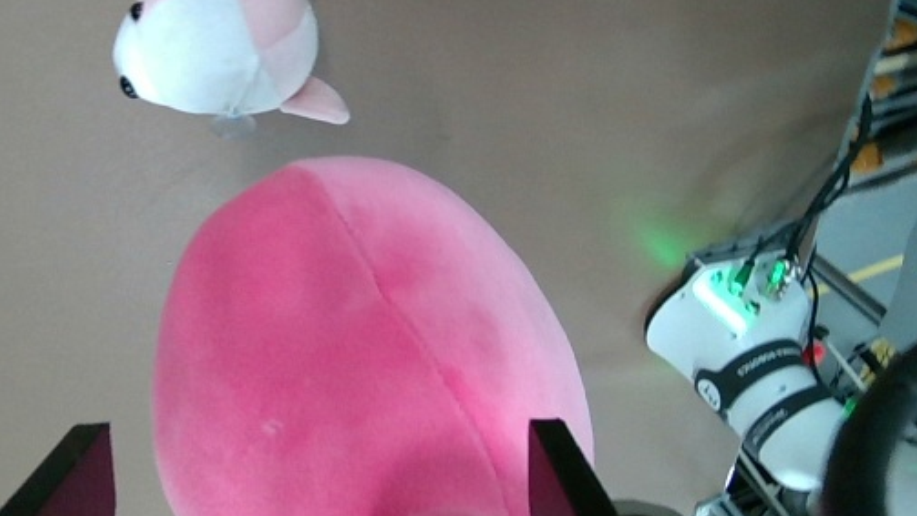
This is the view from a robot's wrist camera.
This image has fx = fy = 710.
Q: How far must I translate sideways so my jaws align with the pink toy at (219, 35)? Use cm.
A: Left 6.3 centimetres.
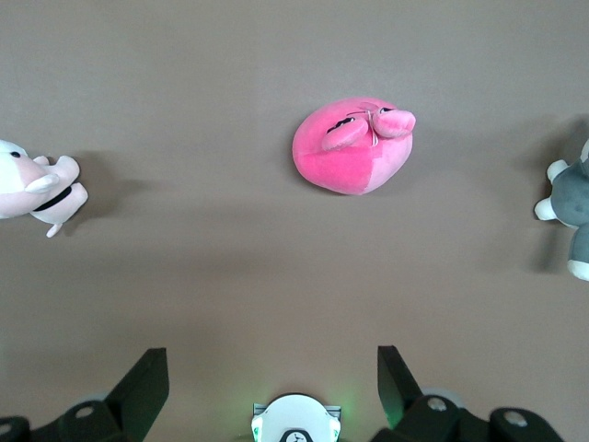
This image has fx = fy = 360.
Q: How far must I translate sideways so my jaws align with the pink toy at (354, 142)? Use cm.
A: Right 9.2 centimetres.
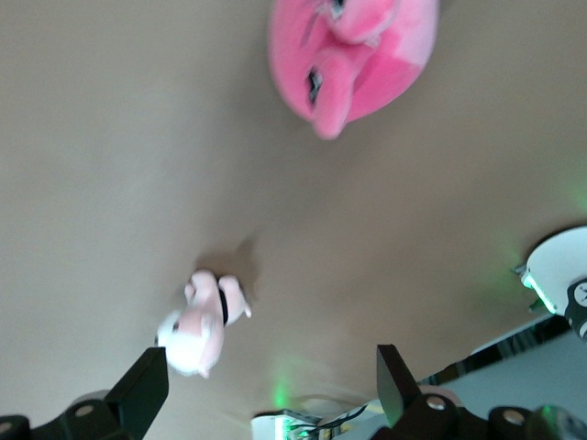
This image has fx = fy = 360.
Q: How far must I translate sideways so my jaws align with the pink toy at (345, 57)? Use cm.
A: Right 4.8 centimetres.
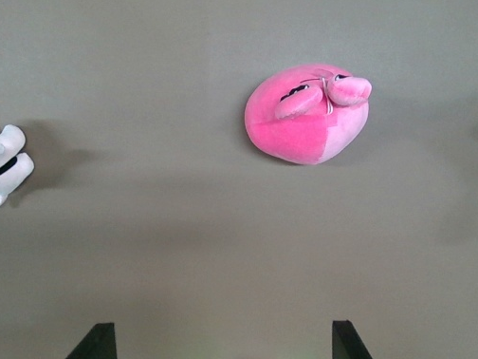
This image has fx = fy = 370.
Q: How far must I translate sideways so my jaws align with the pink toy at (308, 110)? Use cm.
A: Right 9.2 centimetres.
